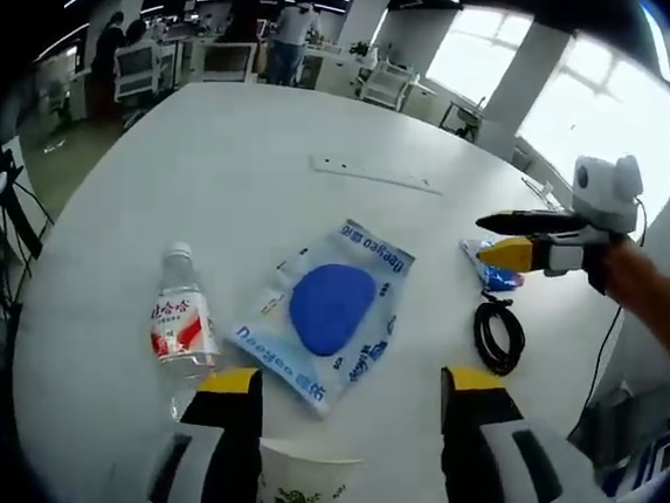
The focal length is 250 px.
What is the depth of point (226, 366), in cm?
17.8
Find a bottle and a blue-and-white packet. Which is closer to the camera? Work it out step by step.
Bottle: pixel (185, 346), depth ≈ 13.0 cm
Blue-and-white packet: pixel (268, 335), depth ≈ 20.0 cm
Comparison: 13.0 < 20.0
Closer to the camera: bottle
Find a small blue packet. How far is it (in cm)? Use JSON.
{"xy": [497, 280], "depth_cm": 35.5}
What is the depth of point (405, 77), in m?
2.226
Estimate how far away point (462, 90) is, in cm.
268.9
